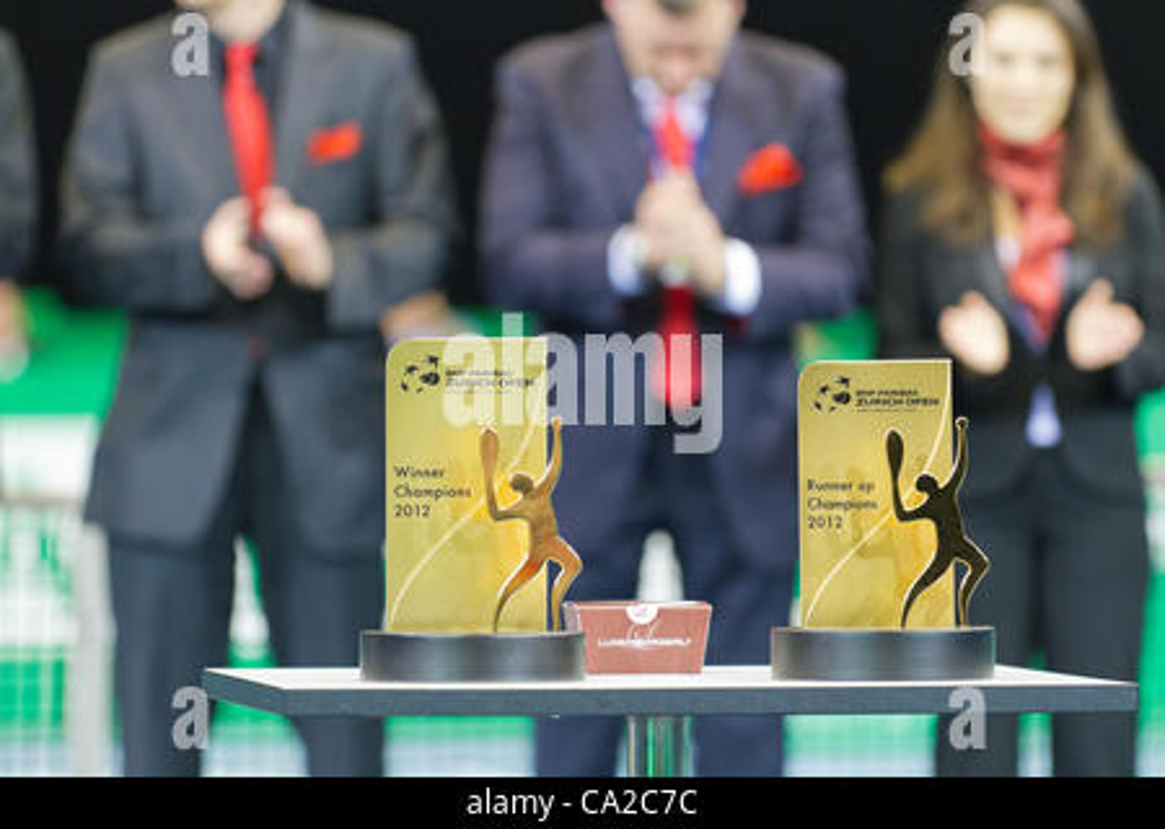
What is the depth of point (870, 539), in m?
3.602
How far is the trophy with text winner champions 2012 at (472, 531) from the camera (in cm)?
355.0
